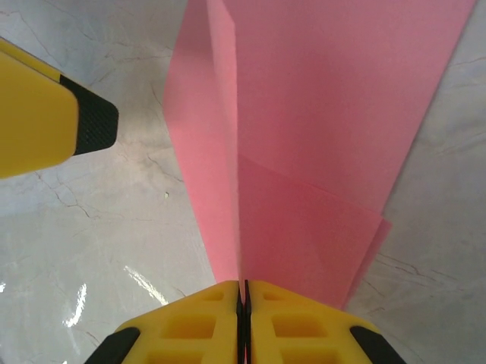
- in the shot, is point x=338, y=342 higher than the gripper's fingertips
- No.
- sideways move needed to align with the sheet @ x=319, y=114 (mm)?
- 24 mm right, more or less.
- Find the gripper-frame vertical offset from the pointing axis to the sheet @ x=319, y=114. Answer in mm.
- It's 50 mm up.
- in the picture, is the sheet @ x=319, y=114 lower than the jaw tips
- No.
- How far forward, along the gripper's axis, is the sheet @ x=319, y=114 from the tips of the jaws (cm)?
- Estimated 2.7 cm.
